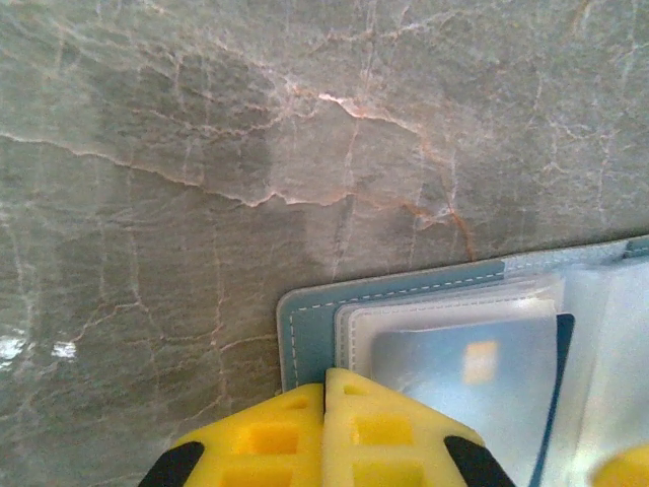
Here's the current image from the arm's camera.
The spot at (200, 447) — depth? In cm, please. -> 6.3 cm.
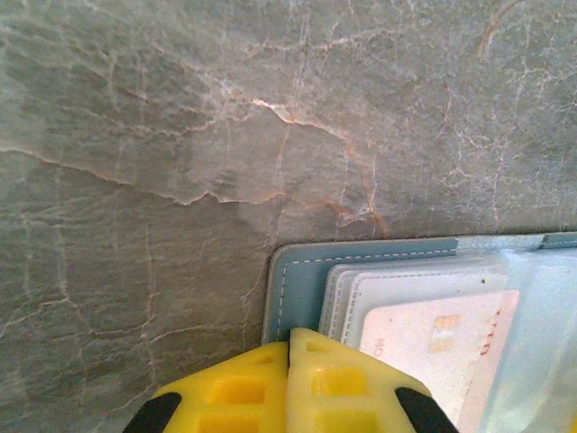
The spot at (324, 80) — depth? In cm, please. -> 7.8 cm.
